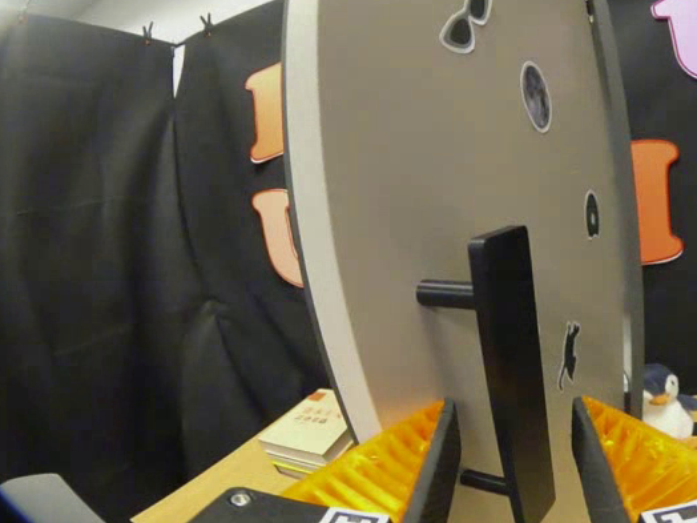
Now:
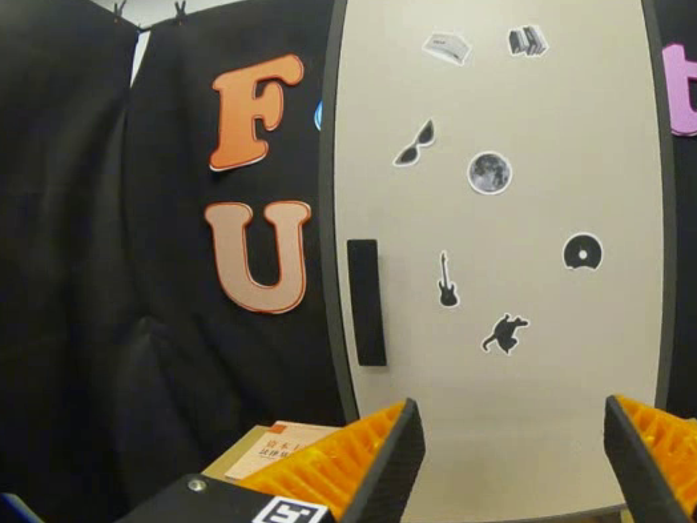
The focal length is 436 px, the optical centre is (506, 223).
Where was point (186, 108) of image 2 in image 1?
[226, 109]
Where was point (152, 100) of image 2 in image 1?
[195, 106]
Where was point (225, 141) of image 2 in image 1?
[262, 135]
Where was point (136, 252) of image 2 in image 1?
[194, 244]
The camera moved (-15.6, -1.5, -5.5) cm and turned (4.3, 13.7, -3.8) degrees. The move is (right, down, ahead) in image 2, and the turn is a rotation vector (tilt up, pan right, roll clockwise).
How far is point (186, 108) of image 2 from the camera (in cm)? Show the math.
In image 1: (226, 109)
Lens distortion: too large to triangulate
Depth ≈ 88.3 cm
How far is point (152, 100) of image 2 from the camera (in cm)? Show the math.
In image 1: (195, 106)
Lens distortion: too large to triangulate
Depth ≈ 87.1 cm
